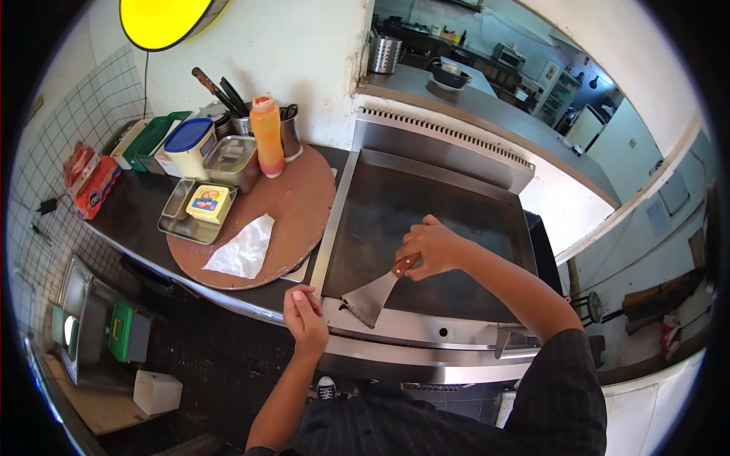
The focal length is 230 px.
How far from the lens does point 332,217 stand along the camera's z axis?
0.551m

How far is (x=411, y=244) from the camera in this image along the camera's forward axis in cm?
42.8

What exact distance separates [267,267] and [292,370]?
29.2 centimetres

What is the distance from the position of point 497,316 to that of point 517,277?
0.249 m

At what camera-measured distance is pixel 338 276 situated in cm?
50.0

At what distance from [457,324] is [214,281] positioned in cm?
63.1

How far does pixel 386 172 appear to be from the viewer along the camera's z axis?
0.667 meters

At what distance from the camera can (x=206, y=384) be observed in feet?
3.206

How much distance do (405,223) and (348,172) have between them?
204 mm

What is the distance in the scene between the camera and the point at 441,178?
26.70 inches

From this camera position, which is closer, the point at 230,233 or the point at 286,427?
the point at 286,427

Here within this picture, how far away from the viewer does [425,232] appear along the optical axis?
418 millimetres

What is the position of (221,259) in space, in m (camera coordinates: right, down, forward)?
(-0.374, 0.058, 0.529)

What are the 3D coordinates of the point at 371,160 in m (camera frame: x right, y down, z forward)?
(0.021, -0.230, 0.668)

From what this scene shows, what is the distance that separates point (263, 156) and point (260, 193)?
0.121 metres

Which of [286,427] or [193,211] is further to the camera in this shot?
[193,211]

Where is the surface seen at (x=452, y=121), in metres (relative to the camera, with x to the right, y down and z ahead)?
(0.279, -0.369, 0.641)

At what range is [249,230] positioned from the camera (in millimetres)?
573

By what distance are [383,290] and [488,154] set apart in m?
0.514

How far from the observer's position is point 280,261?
22.63 inches
